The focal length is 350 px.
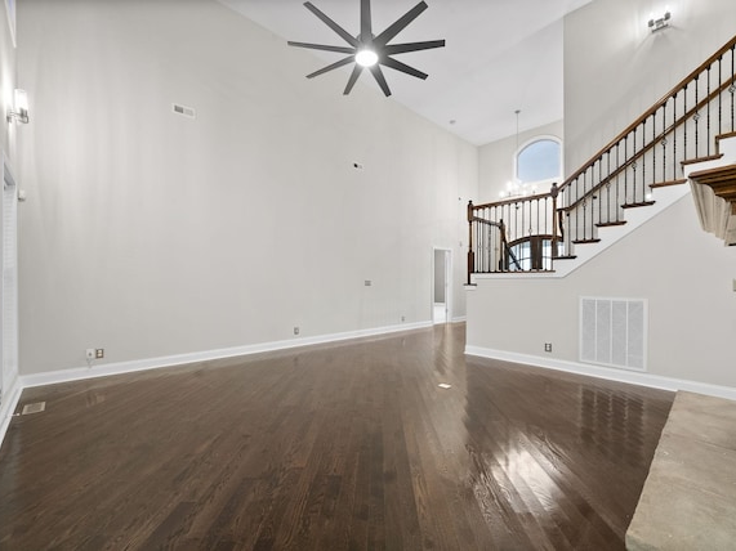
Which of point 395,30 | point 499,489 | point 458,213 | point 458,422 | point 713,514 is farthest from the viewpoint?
point 458,213

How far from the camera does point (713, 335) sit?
3488 mm

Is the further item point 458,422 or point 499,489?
point 458,422

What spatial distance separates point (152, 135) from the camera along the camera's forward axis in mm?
4869

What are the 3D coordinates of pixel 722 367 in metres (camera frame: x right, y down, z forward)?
(3.54, 0.92, 3.44)

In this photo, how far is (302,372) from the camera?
459 cm

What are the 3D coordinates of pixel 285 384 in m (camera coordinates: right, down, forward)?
(-0.95, 1.26, 4.09)

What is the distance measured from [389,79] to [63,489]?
794 centimetres

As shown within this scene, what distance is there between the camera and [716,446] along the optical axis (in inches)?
52.2

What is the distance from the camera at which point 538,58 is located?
273 inches

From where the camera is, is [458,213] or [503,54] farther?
[458,213]

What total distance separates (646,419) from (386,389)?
2.38 metres

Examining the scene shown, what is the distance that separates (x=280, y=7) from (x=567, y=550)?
7.12 metres

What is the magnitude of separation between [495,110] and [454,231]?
128 inches

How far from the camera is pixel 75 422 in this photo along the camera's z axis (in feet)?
9.94

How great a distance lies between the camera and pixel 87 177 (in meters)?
4.39

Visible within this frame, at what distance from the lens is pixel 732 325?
338 centimetres

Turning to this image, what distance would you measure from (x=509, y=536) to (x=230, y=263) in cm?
497

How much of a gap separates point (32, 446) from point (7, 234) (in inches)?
93.2

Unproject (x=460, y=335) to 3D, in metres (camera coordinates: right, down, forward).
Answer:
(2.01, 1.29, 7.57)

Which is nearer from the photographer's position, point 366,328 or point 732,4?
point 732,4

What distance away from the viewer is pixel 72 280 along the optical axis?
14.1 ft

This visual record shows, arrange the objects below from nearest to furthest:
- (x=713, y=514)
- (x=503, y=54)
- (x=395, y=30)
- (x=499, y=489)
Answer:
(x=713, y=514), (x=499, y=489), (x=395, y=30), (x=503, y=54)
